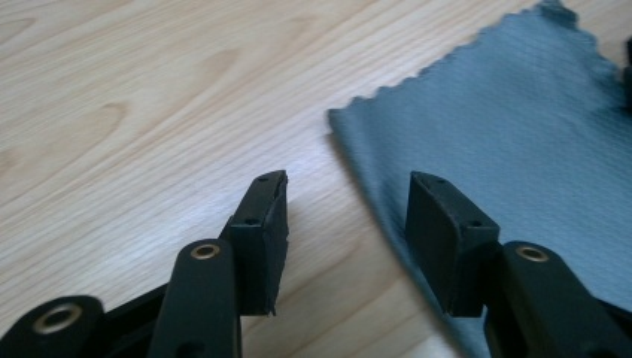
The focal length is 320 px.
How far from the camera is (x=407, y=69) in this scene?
135 millimetres

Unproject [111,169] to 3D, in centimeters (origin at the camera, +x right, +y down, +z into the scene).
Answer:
(-7.5, -0.4, 11.8)

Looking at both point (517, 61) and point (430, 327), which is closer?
point (430, 327)

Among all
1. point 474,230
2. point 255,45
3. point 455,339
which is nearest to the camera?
point 474,230

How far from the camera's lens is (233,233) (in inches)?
2.82

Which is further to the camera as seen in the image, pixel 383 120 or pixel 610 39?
pixel 610 39

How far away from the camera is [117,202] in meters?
0.114

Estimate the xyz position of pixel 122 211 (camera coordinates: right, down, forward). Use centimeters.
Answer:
(-6.8, 1.1, 11.3)

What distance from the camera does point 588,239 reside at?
0.326ft

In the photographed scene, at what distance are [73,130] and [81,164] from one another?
0.051 ft

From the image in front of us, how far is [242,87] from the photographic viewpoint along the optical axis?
0.430 feet

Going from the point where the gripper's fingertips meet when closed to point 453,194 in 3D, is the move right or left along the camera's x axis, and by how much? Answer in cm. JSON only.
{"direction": "right", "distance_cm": 2.4}

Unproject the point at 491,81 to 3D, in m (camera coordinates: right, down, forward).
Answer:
(0.072, -0.040, 0.132)

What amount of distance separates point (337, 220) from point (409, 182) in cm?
2.8

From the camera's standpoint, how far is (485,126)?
0.413ft

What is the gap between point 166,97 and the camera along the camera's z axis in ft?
0.423

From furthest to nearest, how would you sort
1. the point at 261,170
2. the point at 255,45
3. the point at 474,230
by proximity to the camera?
the point at 255,45 → the point at 261,170 → the point at 474,230

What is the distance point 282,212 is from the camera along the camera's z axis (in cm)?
9.0

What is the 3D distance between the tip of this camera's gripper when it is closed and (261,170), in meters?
0.032

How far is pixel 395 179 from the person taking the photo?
102 millimetres

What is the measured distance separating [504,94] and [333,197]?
0.272ft

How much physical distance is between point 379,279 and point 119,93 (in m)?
0.123

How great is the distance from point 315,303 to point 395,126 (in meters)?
0.065

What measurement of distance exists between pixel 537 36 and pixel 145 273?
7.07 inches

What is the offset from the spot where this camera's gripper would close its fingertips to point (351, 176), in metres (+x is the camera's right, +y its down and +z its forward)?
(0.003, -0.008, 0.005)

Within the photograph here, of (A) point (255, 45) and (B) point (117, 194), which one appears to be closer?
(B) point (117, 194)

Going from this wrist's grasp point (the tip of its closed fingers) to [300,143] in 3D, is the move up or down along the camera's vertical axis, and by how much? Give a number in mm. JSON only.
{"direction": "up", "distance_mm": 21}
